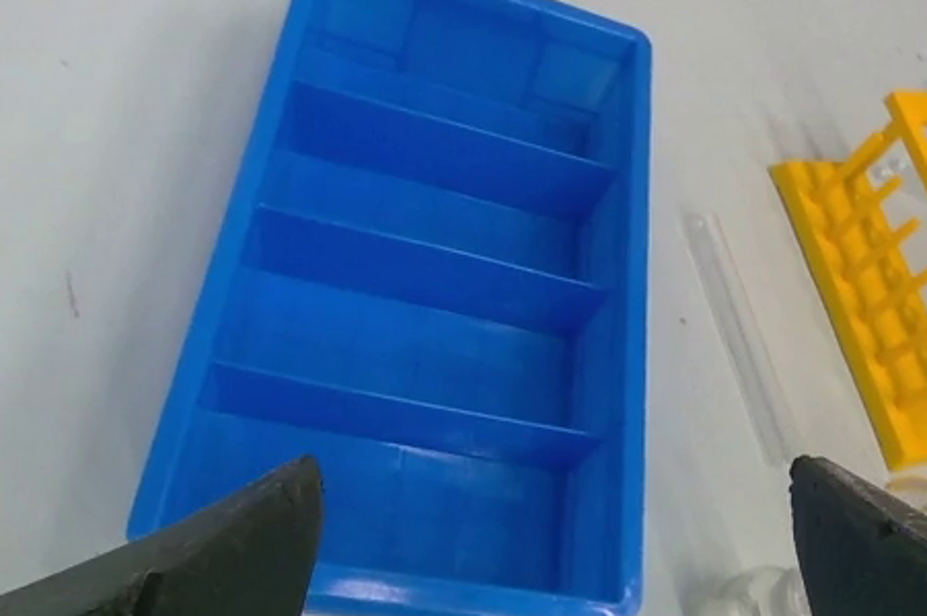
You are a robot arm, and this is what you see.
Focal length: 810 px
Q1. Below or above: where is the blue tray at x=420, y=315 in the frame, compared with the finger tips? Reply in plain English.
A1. In the frame, the blue tray at x=420, y=315 is above the finger tips.

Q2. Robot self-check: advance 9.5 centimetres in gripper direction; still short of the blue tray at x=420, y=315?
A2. Yes

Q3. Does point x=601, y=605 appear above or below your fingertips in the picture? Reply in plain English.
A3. In the picture, point x=601, y=605 is below the fingertips.

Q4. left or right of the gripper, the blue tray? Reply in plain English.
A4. The side of the gripper that the blue tray is on is the left.

